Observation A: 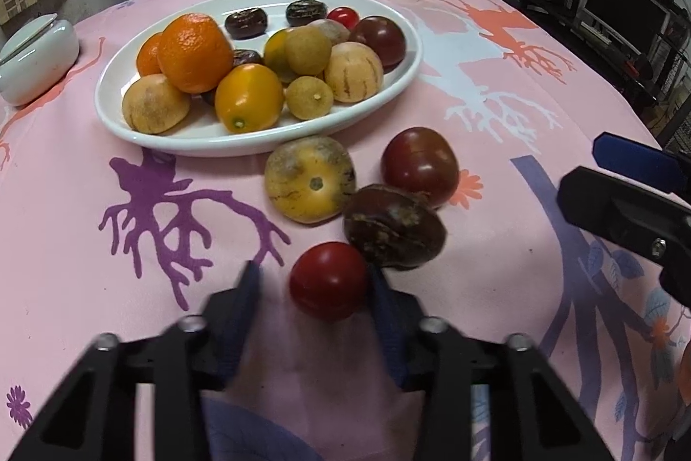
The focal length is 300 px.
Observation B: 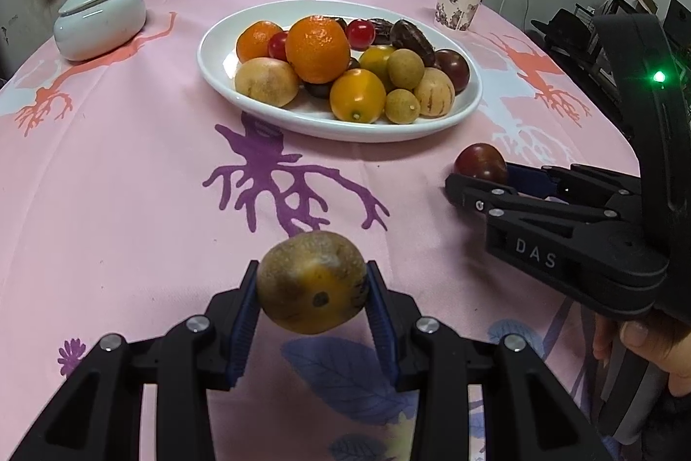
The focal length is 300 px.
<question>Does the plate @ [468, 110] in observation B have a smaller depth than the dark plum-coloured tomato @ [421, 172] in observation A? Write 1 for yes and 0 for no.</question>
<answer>0</answer>
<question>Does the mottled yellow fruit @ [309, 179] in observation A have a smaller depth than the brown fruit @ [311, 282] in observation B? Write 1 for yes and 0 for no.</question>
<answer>0</answer>
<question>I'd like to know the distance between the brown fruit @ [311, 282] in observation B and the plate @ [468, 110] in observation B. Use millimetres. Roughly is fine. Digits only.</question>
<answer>167</answer>
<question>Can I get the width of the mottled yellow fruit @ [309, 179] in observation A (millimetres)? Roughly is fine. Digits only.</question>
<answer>40</answer>
